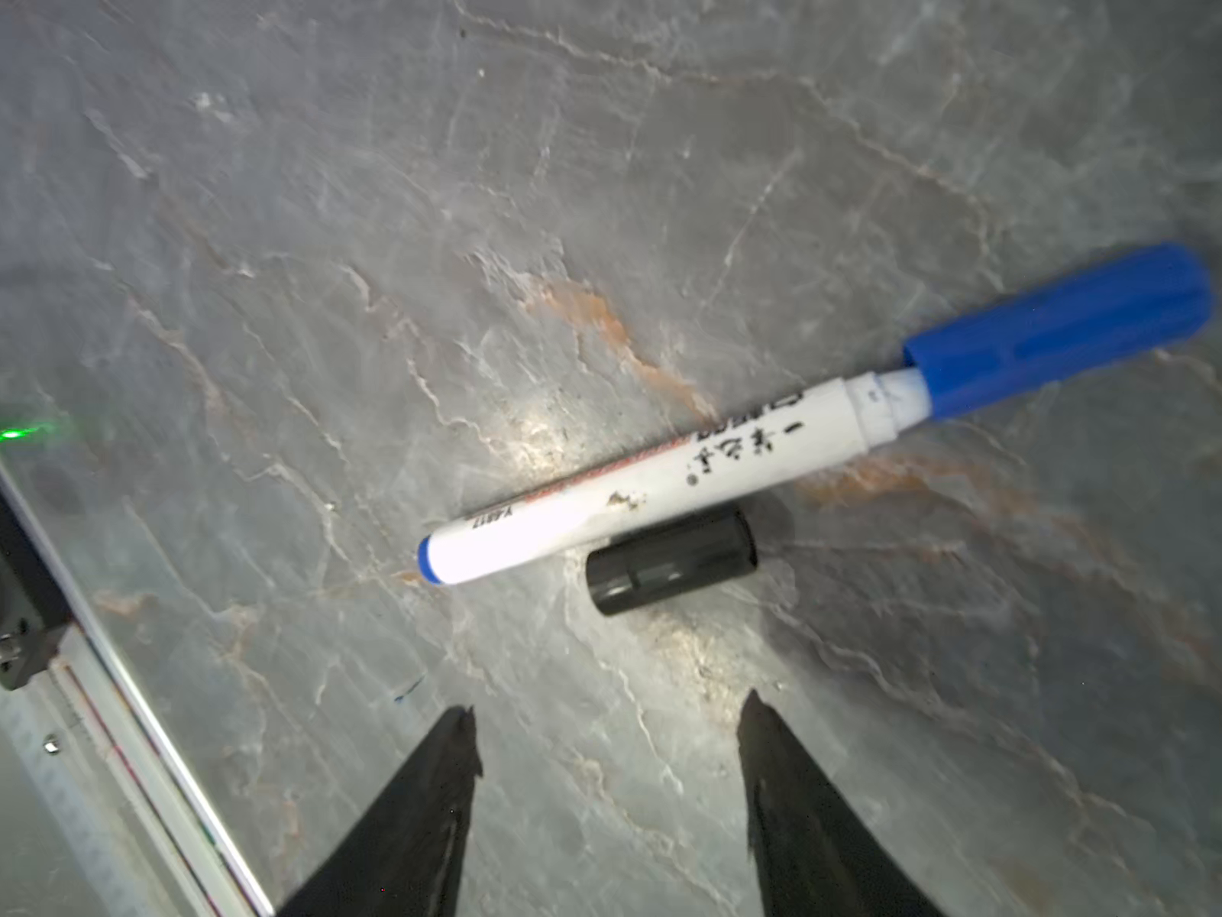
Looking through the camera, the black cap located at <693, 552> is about 10.0 centimetres away.
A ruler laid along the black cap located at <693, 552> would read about 3.5 centimetres.
